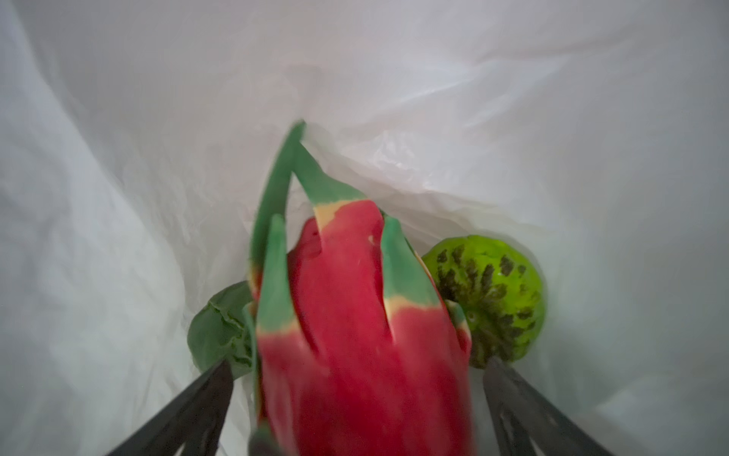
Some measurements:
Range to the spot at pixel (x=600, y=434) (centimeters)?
Around 15.6 cm.
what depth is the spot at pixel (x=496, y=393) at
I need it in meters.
Around 0.086 m.
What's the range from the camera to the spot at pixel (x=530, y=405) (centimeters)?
Around 6.9 cm.
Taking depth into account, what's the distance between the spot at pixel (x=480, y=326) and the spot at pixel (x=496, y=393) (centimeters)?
Around 7.7 cm.
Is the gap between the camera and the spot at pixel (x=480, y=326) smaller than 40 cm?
Yes.
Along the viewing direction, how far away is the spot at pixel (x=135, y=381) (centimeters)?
Around 23.2 cm.
